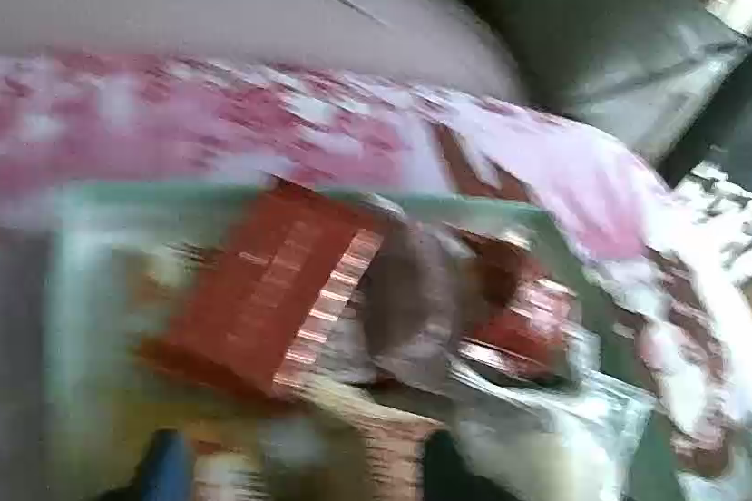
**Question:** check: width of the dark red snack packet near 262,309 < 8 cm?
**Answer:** Yes

